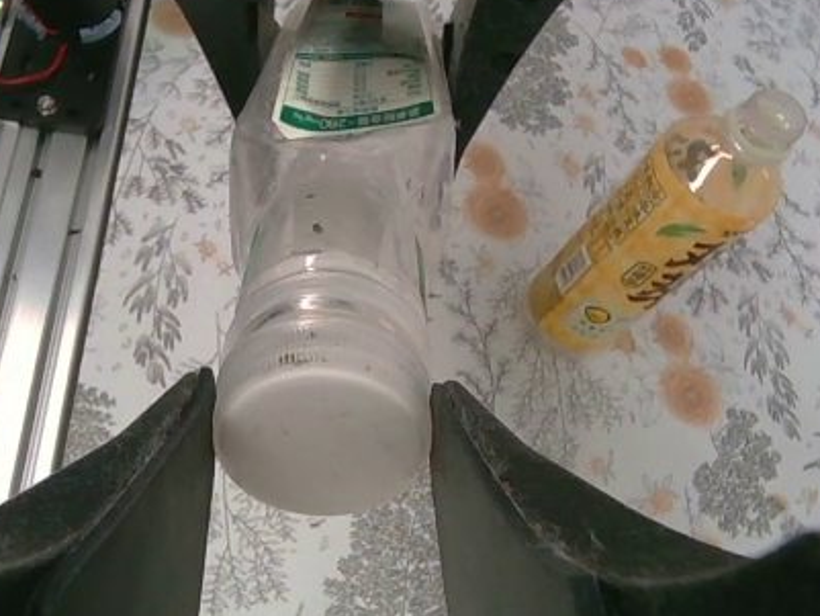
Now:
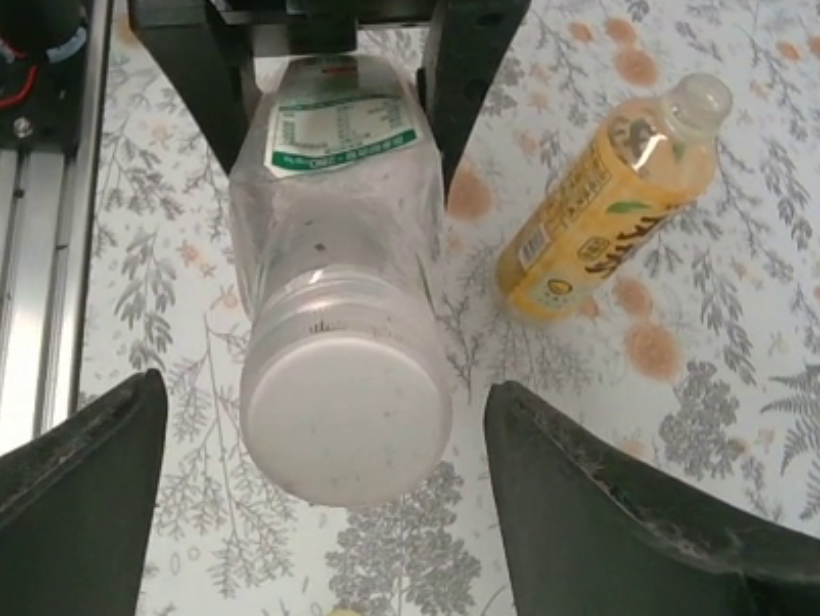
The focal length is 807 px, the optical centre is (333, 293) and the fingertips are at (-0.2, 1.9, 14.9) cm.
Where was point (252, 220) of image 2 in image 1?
[252, 181]
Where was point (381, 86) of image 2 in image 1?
[404, 44]
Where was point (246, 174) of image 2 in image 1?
[251, 129]
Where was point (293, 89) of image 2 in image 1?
[313, 32]
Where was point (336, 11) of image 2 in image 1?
out of view
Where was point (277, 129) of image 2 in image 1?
[290, 80]
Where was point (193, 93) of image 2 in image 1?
[208, 33]
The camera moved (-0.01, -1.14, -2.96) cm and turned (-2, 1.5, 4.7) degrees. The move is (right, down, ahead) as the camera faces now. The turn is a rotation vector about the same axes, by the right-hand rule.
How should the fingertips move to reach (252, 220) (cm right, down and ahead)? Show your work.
Same point in image 1: (252, 181)
Lens distortion: small
With the camera's turn undone = (252, 181) rotated by (2, -1.5, -4.7) degrees = (220, 160)
Shift in y = 160 − 220 = -60 px
Pixels from centre = 160 − 293 = -133 px
Depth = (focal length × move down − pixels from centre × move ahead) ÷ shift = (807 × (-1.14) − (-133) × (-2.96)) ÷ (-60) = (-919.98 − 393.68) ÷ (-60) = -1313.66 ÷ (-60) = 21.9 cm
Right of the camera = (x − centre x) × depth ÷ focal length = (252 − 333) × 21.9 ÷ 807 = -2.2 cm
Down from the camera = (y − centre y) × depth ÷ focal length = (220 − 293) × 21.9 ÷ 807 = -2.0 cm
From the fingertips = (right, down, depth) − fingertips = (-2.2, -2.0, 21.9) − (-0.2, 1.9, 14.9) = (-2.0, -3.9, 7.0) cm
If I closed now, would that point be between the fingertips? no
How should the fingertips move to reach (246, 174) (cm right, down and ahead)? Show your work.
Same point in image 1: (251, 129)
Lens distortion: small
With the camera's turn undone = (251, 129) rotated by (2, -1.5, -4.7) degrees = (214, 107)
Shift in y = 107 − 174 = -67 px
Pixels from centre = 107 − 293 = -186 px
Depth = (focal length × move down − pixels from centre × move ahead) ÷ shift = (807 × (-1.14) − (-186) × (-2.96)) ÷ (-67) = (-919.98 − 550.56) ÷ (-67) = -1470.54 ÷ (-67) = 21.9 cm
Right of the camera = (x − centre x) × depth ÷ focal length = (246 − 333) × 21.9 ÷ 807 = -2.4 cm
Down from the camera = (y − centre y) × depth ÷ focal length = (174 − 293) × 21.9 ÷ 807 = -3.2 cm
From the fingertips = (right, down, depth) − fingertips = (-2.4, -3.2, 21.9) − (-0.2, 1.9, 14.9) = (-2.2, -5.1, 7.0) cm
If I closed now, would that point be between the fingertips? no
